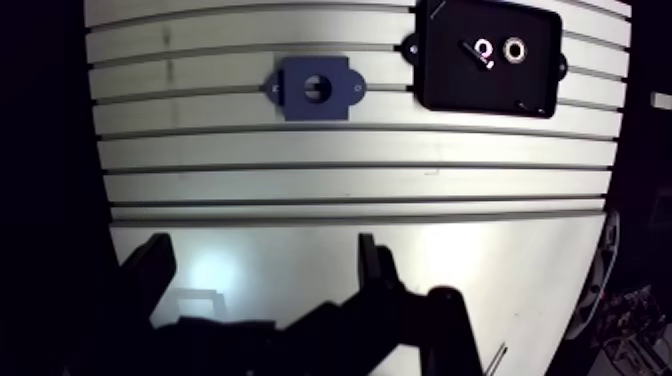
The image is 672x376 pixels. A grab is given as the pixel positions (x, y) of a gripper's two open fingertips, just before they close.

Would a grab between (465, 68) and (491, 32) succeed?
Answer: Yes

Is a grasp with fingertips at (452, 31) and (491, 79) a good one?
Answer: Yes

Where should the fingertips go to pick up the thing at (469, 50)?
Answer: [[454, 32], [491, 76]]

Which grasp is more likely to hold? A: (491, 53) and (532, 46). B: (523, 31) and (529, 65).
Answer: A

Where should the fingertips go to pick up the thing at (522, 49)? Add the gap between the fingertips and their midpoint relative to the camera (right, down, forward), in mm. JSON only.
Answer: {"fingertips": [[512, 69], [513, 29]], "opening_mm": 54, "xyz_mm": [238, -196, 436]}

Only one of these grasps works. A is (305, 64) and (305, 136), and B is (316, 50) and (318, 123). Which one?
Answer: B

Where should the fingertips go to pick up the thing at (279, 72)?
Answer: [[306, 50], [306, 123]]

